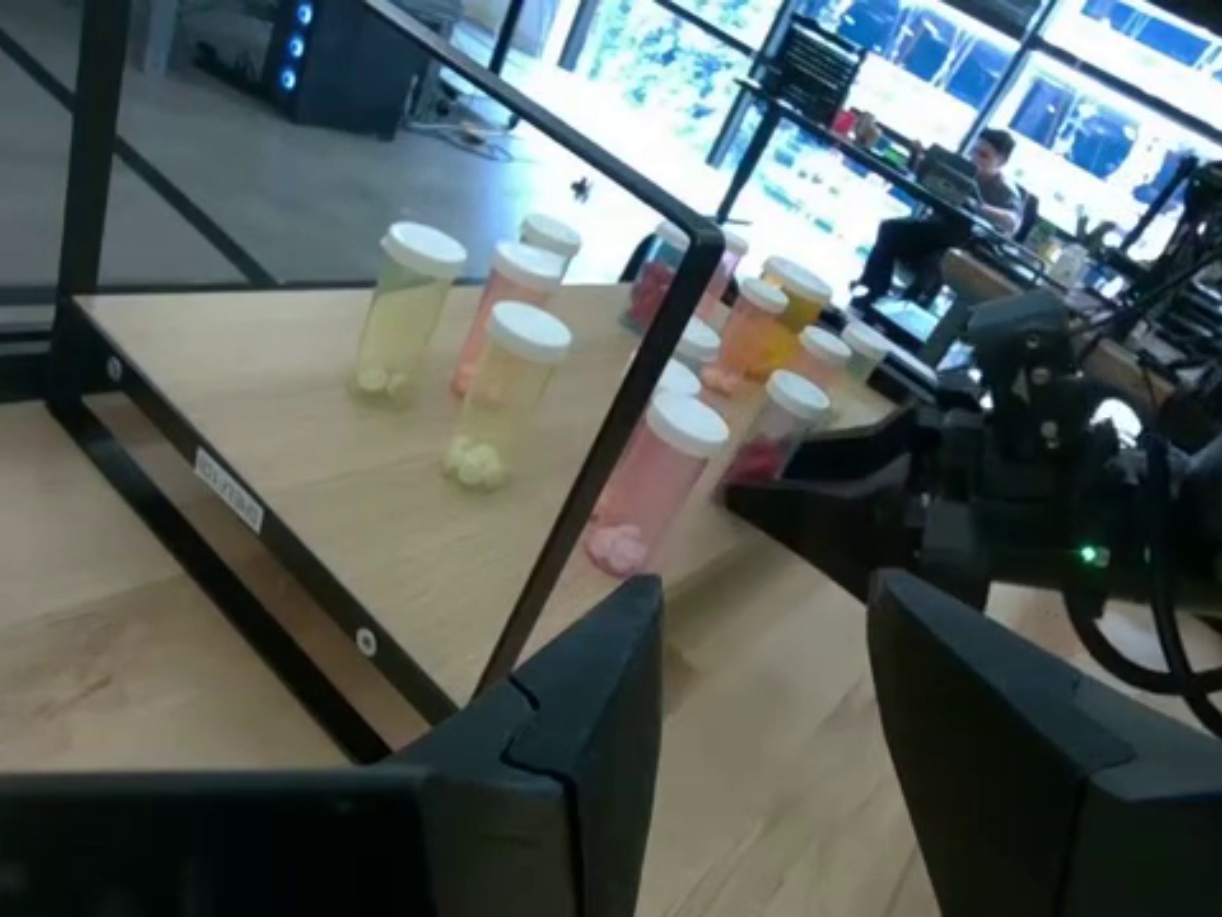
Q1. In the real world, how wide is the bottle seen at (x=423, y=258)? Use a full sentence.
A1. Side to side, the width of the bottle seen at (x=423, y=258) is about 2.3 centimetres.

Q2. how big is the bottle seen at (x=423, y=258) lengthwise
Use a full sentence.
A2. The estimated length of the bottle seen at (x=423, y=258) is 6.7 centimetres.

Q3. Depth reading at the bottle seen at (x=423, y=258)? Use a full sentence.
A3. The bottle seen at (x=423, y=258) lies at roughly 28.1 centimetres from the camera.

